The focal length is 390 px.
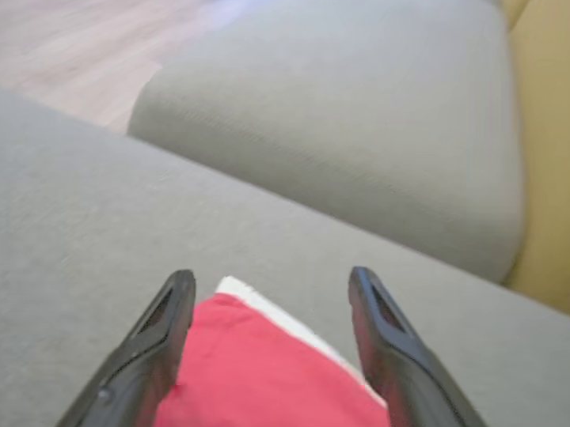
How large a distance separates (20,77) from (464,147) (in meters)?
1.153

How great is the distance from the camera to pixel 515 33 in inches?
42.75

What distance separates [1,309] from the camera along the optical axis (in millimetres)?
229

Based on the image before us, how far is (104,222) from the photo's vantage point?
0.292 metres

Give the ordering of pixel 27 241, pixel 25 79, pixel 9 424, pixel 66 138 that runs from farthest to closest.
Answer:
pixel 25 79, pixel 66 138, pixel 27 241, pixel 9 424

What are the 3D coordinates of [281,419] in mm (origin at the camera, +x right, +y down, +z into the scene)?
(-2, 101, 193)

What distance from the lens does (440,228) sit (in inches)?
20.08

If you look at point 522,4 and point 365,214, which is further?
point 522,4

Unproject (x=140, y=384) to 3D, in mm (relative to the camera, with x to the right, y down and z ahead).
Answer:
(-28, 34, 76)

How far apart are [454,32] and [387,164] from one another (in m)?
0.546

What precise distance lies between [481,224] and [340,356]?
332mm

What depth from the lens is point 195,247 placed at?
0.294 meters

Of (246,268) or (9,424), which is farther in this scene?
(246,268)

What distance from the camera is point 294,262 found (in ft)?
1.012

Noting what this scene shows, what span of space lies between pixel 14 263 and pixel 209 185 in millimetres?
161

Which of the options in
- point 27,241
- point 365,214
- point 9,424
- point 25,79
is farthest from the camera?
point 25,79

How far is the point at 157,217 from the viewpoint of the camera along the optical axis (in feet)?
1.011

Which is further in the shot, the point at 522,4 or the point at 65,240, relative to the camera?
the point at 522,4

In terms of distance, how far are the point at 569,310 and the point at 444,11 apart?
2.617ft

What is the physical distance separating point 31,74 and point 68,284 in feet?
3.661

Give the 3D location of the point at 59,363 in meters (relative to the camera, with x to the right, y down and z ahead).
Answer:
(-0.127, 0.085, 0.215)

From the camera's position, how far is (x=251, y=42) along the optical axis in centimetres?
62.8

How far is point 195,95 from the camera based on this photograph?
0.542 m
